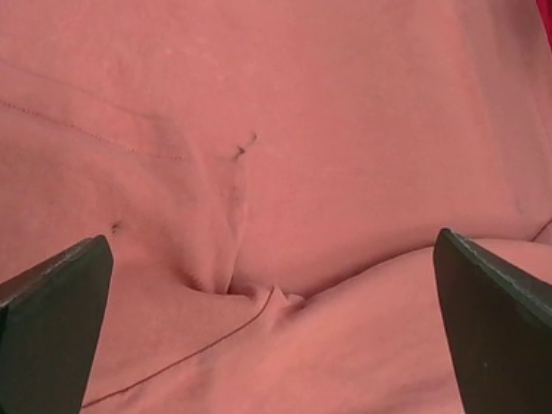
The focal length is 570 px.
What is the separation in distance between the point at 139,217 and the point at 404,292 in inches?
7.20

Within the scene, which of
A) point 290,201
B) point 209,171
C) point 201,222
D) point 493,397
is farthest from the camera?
point 290,201

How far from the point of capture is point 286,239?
0.324 meters

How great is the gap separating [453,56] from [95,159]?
0.327 m

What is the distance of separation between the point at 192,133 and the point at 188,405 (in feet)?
0.443

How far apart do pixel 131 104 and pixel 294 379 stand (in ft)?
0.547

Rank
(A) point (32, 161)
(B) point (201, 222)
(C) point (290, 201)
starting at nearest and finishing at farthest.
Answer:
1. (A) point (32, 161)
2. (B) point (201, 222)
3. (C) point (290, 201)

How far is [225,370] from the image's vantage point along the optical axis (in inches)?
11.08

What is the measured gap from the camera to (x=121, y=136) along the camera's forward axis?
27.7 cm

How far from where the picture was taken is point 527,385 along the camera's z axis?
96mm

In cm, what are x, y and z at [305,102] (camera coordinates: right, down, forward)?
(1.8, -6.6, 35.6)

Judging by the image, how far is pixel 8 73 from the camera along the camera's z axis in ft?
0.808

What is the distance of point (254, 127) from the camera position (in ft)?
1.076

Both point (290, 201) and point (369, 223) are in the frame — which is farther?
point (369, 223)

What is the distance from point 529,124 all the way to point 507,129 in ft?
0.130

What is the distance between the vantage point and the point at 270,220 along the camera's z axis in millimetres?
321

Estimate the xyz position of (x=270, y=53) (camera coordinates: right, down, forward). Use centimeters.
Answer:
(-0.4, -9.5, 34.9)

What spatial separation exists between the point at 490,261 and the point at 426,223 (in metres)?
0.282

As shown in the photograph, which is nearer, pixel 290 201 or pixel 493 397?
pixel 493 397

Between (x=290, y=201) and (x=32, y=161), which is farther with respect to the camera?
(x=290, y=201)

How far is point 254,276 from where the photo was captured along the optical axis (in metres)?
0.306

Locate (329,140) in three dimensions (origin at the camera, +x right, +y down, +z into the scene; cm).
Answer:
(3.4, -4.2, 36.2)

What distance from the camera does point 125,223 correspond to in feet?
0.859
